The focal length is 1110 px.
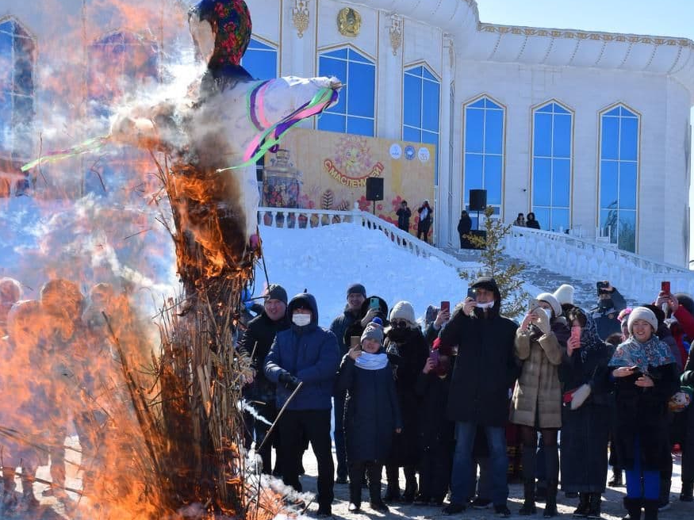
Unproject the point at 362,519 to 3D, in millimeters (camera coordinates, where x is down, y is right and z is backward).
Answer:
(1863, 113, -7944)

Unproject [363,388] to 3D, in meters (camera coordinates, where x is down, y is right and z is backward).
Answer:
(0.97, 0.13, -8.35)

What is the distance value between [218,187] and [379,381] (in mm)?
4415

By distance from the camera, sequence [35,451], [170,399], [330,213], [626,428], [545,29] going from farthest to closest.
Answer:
[545,29] → [330,213] → [626,428] → [35,451] → [170,399]

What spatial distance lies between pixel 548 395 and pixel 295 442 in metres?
1.91

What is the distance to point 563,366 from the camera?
8.23m

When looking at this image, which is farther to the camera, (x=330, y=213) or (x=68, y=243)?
(x=330, y=213)

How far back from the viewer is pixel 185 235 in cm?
416

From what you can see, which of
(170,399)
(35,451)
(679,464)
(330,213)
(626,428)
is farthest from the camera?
(330,213)

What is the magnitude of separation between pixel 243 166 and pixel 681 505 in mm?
5998

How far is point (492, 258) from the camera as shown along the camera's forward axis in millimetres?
16542

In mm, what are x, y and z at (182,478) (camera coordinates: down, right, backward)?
(779, -588, -3979)

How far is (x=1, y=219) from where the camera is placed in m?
4.80

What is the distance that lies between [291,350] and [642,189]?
28257 millimetres

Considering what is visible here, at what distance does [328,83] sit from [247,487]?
156cm

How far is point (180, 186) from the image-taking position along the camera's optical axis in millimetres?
4154

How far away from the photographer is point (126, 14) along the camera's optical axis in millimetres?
4234

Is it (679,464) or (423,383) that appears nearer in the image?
(423,383)

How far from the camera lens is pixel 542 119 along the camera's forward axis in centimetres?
3410

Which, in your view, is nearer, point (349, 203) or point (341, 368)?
point (341, 368)

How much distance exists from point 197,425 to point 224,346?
0.31 m

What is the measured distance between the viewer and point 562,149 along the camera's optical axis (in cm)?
3411

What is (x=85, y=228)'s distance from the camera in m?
4.25
